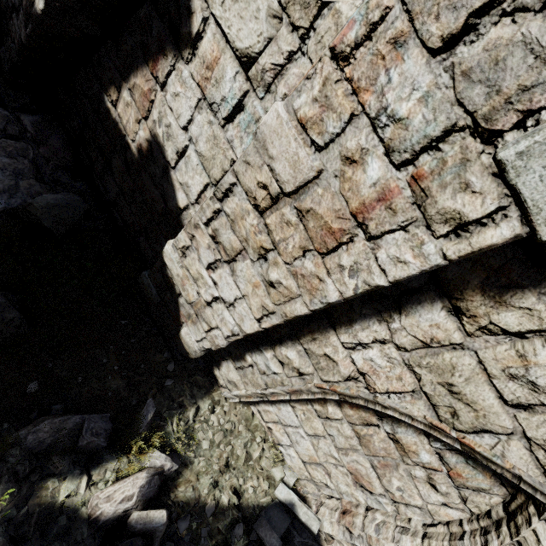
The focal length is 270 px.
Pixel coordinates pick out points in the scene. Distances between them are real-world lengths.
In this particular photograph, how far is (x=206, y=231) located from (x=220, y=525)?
3647 millimetres

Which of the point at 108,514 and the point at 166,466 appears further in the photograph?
the point at 166,466

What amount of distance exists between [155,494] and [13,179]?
475cm

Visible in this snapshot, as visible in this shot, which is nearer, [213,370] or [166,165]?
[166,165]

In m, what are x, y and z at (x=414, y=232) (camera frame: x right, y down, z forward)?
(0.75, -0.21, 1.45)

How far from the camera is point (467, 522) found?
2498 millimetres

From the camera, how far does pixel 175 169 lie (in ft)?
10.3

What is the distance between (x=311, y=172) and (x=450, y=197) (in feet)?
2.50

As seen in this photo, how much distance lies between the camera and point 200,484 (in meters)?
3.52

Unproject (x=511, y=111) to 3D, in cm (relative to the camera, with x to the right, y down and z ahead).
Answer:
(94, -64, 108)

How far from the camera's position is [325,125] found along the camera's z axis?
5.09 ft

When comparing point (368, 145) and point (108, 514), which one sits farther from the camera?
point (108, 514)

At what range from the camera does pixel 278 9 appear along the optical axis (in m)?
1.82

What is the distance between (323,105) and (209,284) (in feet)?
6.42

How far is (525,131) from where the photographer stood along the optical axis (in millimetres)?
1072

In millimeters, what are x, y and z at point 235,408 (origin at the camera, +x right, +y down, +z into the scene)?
(-595, 2121, 4281)

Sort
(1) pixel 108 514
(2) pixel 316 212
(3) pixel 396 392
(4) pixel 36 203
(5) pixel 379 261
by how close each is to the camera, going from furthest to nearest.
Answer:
(4) pixel 36 203, (1) pixel 108 514, (3) pixel 396 392, (2) pixel 316 212, (5) pixel 379 261

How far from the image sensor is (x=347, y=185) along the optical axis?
1589 millimetres

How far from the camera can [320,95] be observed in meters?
1.51

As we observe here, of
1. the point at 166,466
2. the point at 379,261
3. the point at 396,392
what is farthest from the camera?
the point at 166,466

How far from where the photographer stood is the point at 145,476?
291 centimetres

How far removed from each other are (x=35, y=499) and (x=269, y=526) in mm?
2692

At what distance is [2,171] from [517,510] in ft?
23.0
